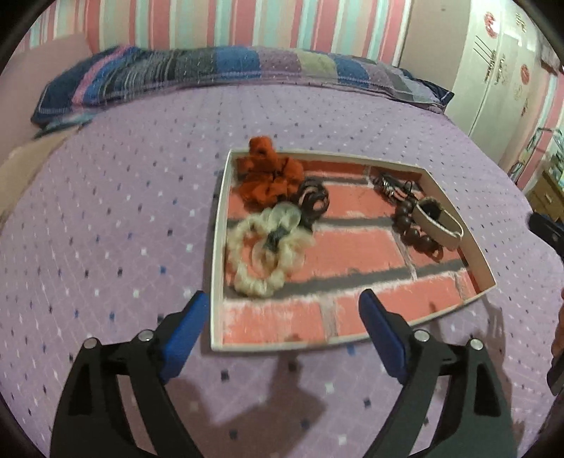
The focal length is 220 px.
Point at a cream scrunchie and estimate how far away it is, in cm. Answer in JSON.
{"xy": [281, 263], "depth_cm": 17.6}
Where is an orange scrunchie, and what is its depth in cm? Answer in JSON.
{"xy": [273, 178], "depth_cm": 23.5}
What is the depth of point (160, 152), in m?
0.32
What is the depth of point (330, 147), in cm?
36.2
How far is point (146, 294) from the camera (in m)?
0.17
